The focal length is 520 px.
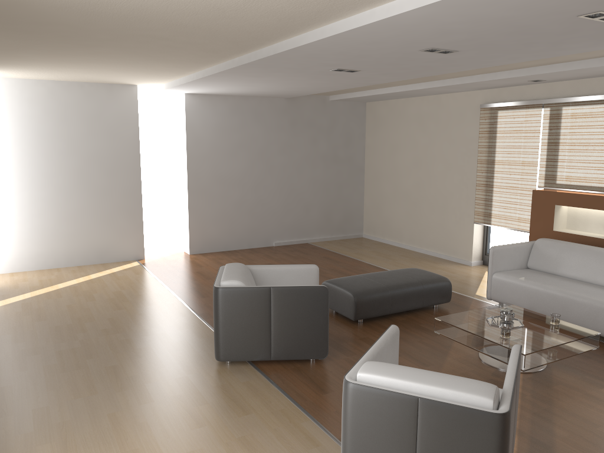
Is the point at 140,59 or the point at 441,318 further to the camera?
the point at 140,59

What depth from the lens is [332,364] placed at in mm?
4231

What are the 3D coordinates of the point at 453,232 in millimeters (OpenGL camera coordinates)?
(2299, -94, -7947)

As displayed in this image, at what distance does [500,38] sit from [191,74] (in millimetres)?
3846

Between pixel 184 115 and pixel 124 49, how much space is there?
3.33m

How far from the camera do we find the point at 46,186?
7.22m

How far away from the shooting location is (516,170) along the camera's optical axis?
6859 millimetres

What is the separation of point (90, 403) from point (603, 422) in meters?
3.40

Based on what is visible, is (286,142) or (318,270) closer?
(318,270)

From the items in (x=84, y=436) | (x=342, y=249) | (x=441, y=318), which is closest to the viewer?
(x=84, y=436)

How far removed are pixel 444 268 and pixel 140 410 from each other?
5116mm

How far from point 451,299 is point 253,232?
12.7 feet

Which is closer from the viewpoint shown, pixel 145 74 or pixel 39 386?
pixel 39 386

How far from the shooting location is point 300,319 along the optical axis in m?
4.15

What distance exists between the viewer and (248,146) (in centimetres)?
858

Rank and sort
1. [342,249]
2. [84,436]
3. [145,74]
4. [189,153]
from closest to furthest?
[84,436]
[145,74]
[189,153]
[342,249]

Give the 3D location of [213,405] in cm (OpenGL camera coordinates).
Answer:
(-60, -122, -357)

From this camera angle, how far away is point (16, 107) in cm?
690

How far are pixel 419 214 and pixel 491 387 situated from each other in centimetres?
642

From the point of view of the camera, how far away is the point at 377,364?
256cm

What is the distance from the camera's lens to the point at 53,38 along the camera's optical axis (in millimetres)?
4213

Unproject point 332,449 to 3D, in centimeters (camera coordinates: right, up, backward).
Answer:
(18, -130, -307)

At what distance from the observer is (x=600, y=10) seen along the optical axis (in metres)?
2.93
